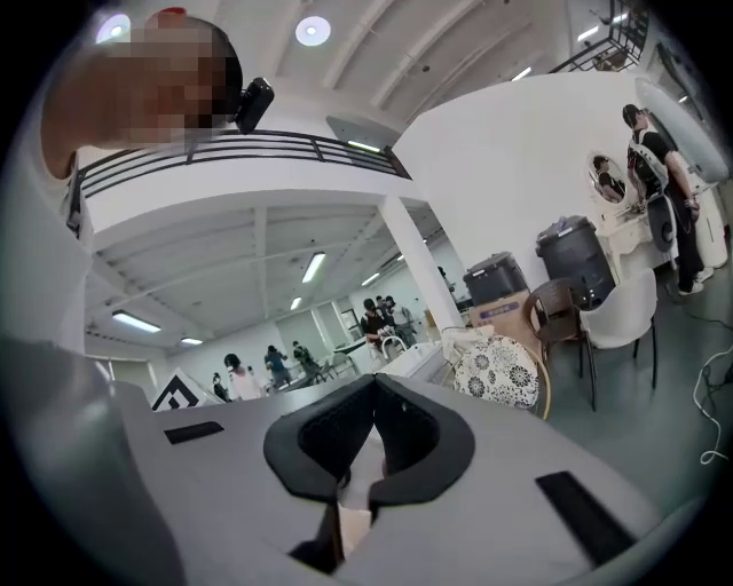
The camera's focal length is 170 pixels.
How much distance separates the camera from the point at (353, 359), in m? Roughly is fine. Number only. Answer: 4.01
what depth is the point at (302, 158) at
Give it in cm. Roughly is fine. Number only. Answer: 168
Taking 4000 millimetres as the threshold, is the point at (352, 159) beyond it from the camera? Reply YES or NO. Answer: NO
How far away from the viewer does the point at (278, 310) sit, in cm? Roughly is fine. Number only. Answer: 459
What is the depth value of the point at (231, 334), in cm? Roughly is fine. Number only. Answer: 411
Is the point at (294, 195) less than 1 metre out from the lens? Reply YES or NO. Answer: NO
